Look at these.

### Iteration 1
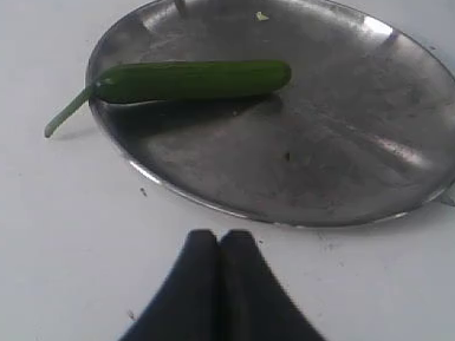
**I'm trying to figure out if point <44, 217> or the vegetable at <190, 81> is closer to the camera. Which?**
I'd say point <44, 217>.


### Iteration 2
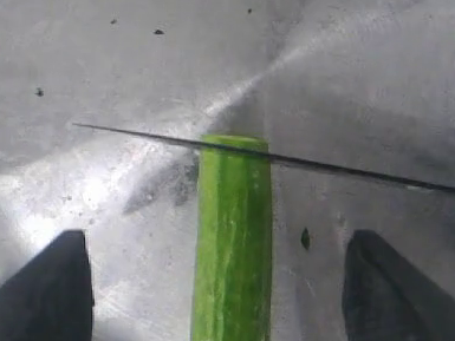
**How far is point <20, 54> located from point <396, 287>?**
15.3cm

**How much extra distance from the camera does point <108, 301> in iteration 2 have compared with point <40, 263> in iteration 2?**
Point <108, 301> in iteration 2 is 9.8cm farther back.

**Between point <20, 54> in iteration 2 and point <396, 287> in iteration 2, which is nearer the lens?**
That would be point <396, 287> in iteration 2.


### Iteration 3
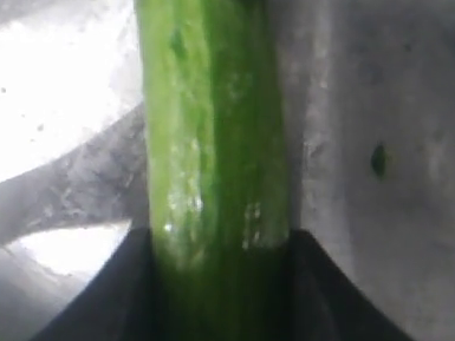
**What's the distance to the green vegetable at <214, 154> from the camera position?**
Looks like 9.5cm.

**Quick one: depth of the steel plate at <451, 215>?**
I'd estimate 13.3cm.

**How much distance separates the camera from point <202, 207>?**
Maybe 9.5cm.


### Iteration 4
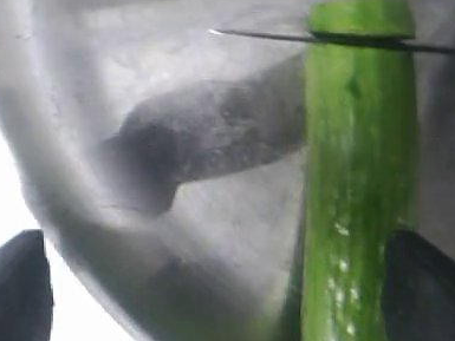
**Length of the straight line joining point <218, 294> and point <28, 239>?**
The distance is about 5.9cm.

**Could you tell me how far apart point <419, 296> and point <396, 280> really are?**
Best guess: 1.0cm.

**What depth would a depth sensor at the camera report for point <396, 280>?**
Its depth is about 11.5cm.

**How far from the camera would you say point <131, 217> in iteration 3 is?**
Looks like 12.9cm.

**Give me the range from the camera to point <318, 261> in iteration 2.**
Its depth is about 20.1cm.

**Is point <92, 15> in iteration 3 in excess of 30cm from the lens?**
nope

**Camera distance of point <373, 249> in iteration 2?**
Point <373, 249> in iteration 2 sits about 10.8cm away.

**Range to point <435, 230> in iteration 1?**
31.4cm or so.

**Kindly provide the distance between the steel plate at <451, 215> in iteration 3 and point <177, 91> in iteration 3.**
Roughly 7.3cm in a straight line.

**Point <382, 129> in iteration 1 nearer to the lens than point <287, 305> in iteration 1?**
nope

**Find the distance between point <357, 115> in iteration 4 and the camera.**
It's 12.0cm away.

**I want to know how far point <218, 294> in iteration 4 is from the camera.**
Roughly 15.4cm.

